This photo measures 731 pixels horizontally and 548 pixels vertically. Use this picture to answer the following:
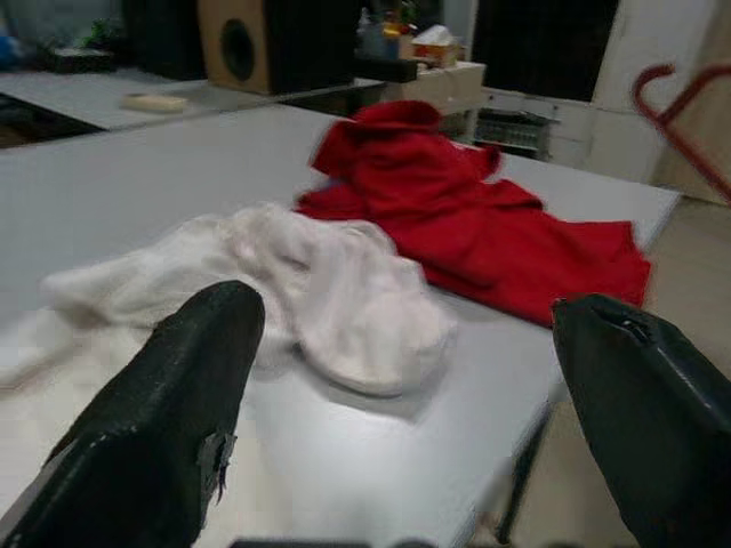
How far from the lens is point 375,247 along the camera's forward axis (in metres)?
0.33

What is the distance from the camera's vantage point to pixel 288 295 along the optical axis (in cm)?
29.1

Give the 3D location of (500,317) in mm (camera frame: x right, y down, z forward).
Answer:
(94, 30, 332)

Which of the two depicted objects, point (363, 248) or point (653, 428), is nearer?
point (653, 428)

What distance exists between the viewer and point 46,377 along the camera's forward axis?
227 mm

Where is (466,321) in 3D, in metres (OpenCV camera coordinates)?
(0.069, 0.032, 0.326)

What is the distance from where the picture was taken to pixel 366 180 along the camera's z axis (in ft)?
1.43

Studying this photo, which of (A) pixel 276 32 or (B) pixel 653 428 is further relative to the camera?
(A) pixel 276 32

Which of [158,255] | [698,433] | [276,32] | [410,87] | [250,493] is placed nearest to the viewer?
[698,433]

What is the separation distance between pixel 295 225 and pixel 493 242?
0.17 m

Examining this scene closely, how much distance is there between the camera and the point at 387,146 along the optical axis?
1.440ft

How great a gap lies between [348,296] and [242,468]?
12.4cm

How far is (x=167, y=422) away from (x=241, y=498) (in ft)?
0.50

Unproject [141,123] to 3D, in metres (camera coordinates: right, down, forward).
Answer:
(-0.383, -0.257, 0.783)

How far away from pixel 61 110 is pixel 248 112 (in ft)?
1.09

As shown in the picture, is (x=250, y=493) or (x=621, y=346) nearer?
(x=621, y=346)

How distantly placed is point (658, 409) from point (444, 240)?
309mm

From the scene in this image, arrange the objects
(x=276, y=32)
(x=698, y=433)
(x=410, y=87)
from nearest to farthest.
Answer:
(x=698, y=433), (x=276, y=32), (x=410, y=87)

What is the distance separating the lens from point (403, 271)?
0.33m

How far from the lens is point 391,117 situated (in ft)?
1.52

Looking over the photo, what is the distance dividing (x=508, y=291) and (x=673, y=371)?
27.9 cm

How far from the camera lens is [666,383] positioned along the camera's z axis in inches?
2.60

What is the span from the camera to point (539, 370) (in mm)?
286
